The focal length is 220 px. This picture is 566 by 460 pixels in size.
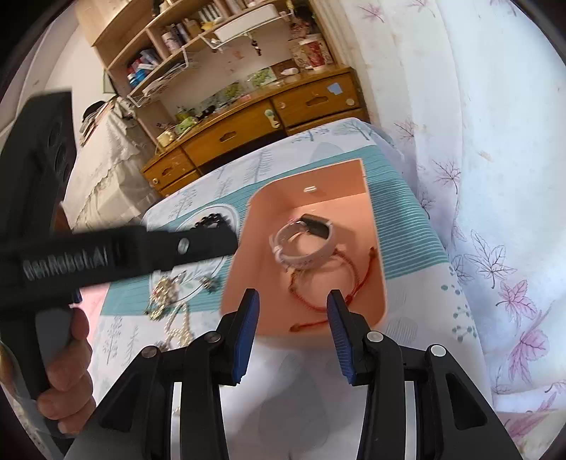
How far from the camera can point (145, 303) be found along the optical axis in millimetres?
284

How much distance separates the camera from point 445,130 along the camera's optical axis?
25.8 centimetres

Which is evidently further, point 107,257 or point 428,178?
point 428,178

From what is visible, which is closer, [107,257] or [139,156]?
[107,257]

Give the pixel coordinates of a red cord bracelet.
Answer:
(318, 301)

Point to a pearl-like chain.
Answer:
(180,329)

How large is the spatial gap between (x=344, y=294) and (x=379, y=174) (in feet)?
0.54

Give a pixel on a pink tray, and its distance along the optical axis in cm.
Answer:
[364,248], 19.0 cm

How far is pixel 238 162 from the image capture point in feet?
1.51

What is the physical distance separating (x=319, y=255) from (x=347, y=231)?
0.05 m

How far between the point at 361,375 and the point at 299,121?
0.91 metres

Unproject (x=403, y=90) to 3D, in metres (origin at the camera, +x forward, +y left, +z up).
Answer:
(0.365, -0.263, 0.354)

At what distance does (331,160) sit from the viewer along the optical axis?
310 millimetres

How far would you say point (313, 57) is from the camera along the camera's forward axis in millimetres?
734

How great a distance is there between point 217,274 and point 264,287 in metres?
0.08

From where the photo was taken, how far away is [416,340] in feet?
0.40

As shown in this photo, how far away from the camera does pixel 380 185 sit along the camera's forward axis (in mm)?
235

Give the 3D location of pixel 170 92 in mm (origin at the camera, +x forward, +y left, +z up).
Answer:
(1080, 841, 1047)

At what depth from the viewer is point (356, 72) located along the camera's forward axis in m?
0.60

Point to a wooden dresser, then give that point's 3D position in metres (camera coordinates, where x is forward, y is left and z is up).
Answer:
(248,127), at (0.823, 0.181, 0.487)

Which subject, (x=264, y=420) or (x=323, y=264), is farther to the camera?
(x=323, y=264)
